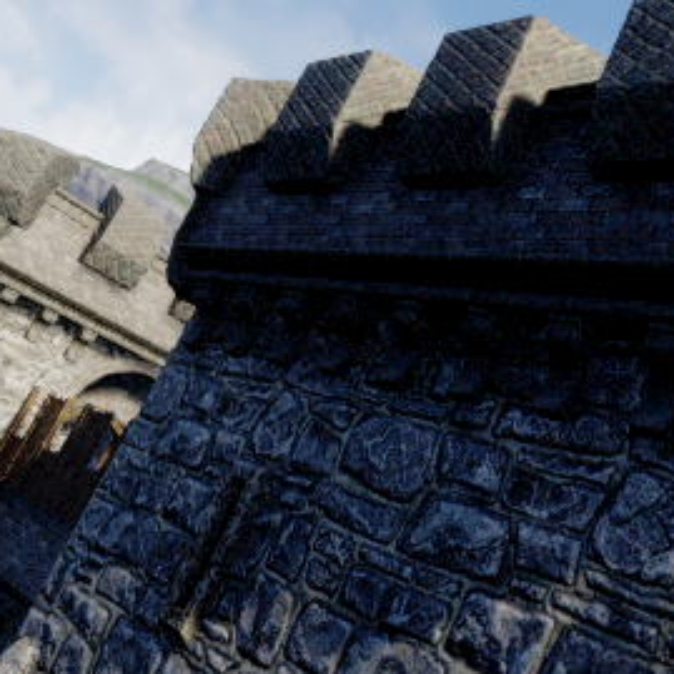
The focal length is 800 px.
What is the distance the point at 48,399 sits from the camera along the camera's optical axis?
20198 mm

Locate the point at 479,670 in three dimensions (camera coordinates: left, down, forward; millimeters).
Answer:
(-1124, 2577, 6079)

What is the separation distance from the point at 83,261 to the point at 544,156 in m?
15.4

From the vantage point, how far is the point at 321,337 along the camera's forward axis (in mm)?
9617

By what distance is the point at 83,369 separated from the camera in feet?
72.0

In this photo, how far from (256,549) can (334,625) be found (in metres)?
1.51

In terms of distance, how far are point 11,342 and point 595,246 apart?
56.4ft

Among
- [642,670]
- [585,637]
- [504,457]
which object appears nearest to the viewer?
[642,670]

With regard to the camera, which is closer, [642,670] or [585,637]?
[642,670]

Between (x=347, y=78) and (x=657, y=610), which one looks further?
(x=347, y=78)

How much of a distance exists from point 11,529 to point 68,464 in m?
2.17

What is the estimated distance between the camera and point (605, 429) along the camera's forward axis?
6268 millimetres

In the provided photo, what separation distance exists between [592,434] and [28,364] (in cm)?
1743

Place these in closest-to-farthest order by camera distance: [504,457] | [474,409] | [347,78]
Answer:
[504,457] < [474,409] < [347,78]

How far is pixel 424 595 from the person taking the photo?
6.79 meters

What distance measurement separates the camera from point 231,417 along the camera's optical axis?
397 inches

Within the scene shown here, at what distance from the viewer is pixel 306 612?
767cm

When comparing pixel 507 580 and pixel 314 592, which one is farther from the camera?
pixel 314 592

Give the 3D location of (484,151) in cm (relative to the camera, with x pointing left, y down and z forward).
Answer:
(-149, -182, 777)

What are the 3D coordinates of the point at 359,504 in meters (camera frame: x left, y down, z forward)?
(-0.27, 1.63, 7.86)

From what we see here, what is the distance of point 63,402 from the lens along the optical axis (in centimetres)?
1958

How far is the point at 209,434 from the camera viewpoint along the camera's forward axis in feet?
33.6

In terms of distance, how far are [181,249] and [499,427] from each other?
6.40m
